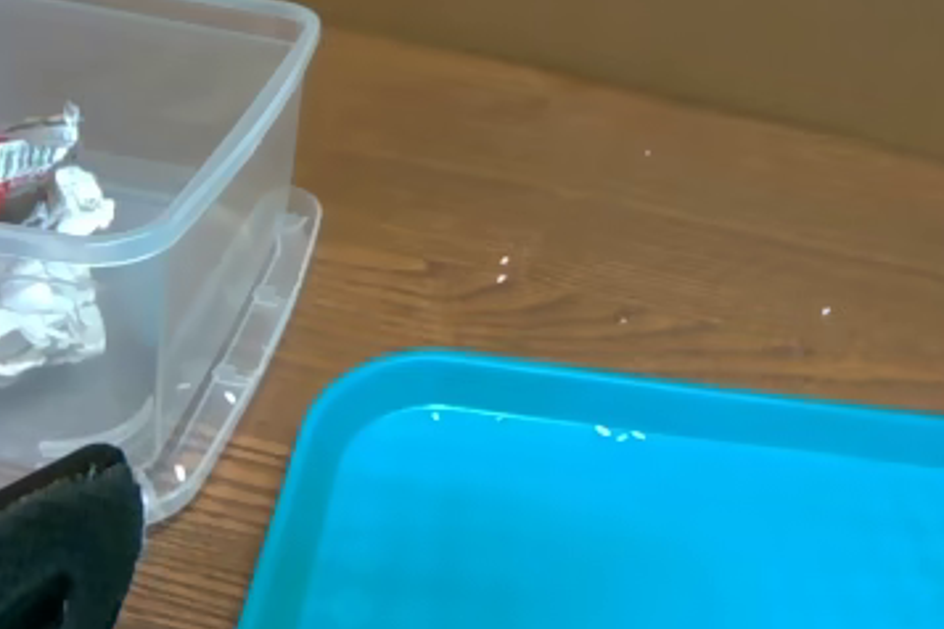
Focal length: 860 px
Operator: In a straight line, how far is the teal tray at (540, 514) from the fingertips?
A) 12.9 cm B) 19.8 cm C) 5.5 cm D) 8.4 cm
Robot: B
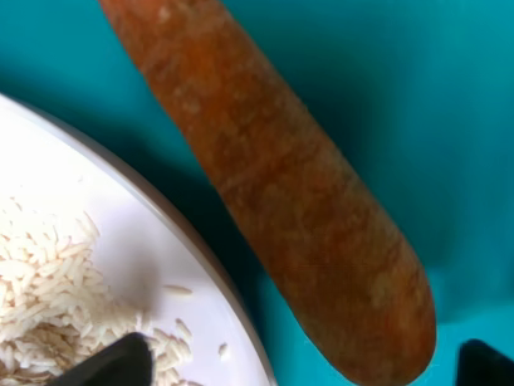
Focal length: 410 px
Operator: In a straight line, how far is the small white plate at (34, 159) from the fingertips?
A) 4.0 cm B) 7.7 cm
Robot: B
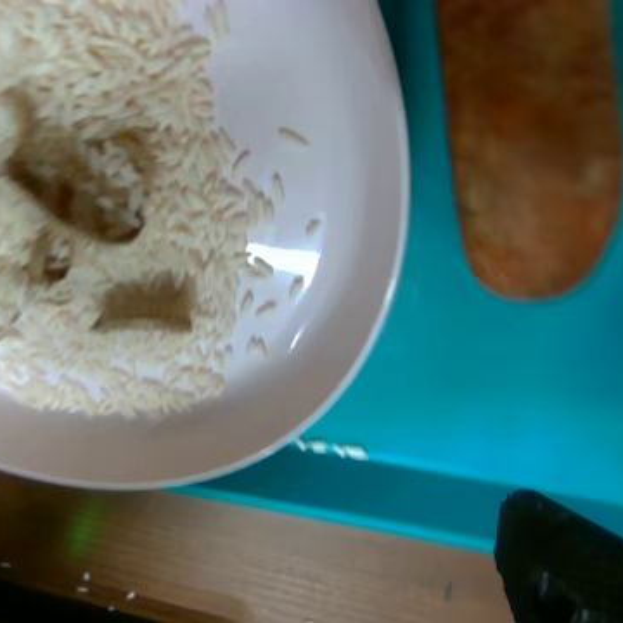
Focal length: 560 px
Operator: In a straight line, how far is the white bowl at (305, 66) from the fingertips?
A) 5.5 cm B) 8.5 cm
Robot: B
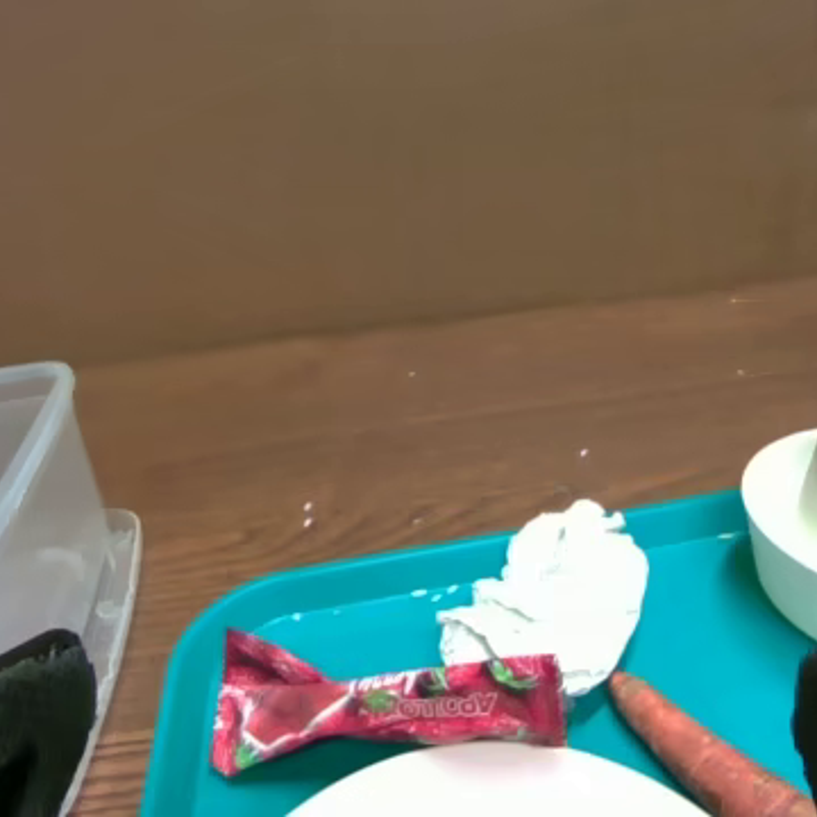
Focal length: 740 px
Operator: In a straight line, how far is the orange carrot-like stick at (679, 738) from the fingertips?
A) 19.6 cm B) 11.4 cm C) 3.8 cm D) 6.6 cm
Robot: A
